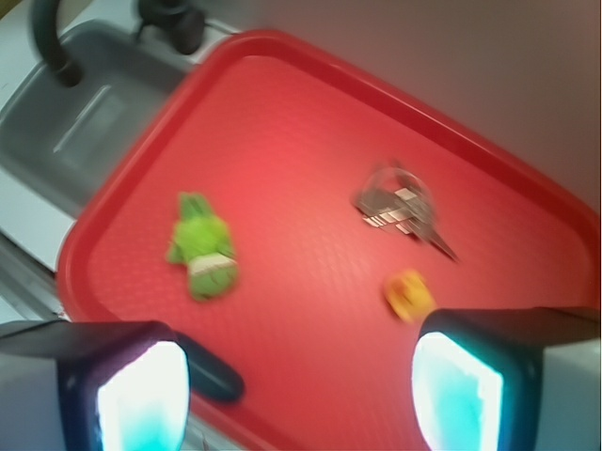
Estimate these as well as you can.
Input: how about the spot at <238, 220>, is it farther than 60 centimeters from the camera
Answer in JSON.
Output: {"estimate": false}
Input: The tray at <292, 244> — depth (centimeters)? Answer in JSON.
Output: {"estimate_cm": 25.0}
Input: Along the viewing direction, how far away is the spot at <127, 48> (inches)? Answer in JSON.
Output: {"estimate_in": 11.7}
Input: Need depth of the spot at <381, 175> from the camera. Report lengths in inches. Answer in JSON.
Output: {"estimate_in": 10.4}
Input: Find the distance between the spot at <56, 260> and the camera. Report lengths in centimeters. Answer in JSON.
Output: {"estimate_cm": 23.2}
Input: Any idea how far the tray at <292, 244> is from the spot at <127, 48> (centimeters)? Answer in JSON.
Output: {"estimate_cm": 25.8}
